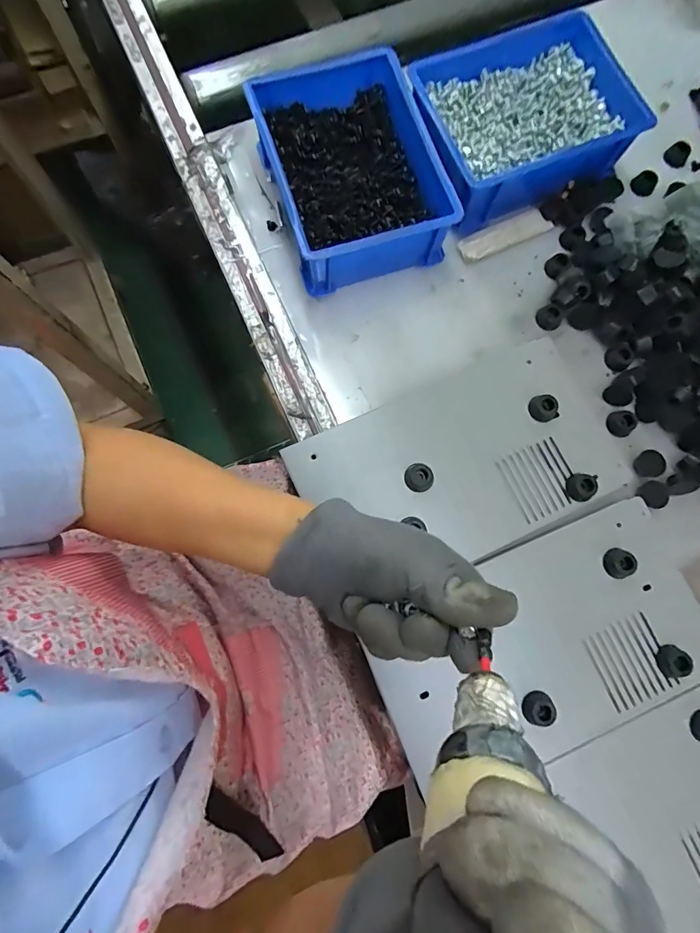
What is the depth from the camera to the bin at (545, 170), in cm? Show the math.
Opposite edges: (438, 156), (638, 90)
Actual size parallel to the image plane ≈ 20.8 cm
Size in pixels = √((638 - 438)² + (156 - 90)²) = 211 px
Focal length ≈ 440 px
Distance from the camera = focal length × actual size / size in pixels = 440 × 20.8 / 211 = 43.4 cm
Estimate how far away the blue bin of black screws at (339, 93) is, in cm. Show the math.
Opposite edges: (325, 62), (393, 272)
Actual size parallel to the image plane ≈ 21.2 cm
Size in pixels = √((393 - 325)² + (272 - 62)²) = 221 px
Distance from the camera = focal length × actual size / size in pixels = 440 × 21.2 / 221 = 42.2 cm
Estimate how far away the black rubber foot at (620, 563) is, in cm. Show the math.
Opposite edges: (602, 563), (637, 563)
Actual size parallel to the image plane ≈ 2.9 cm
Size in pixels = 637 - 602 = 35 px
Distance from the camera = focal length × actual size / size in pixels = 440 × 2.9 / 35 = 36.5 cm
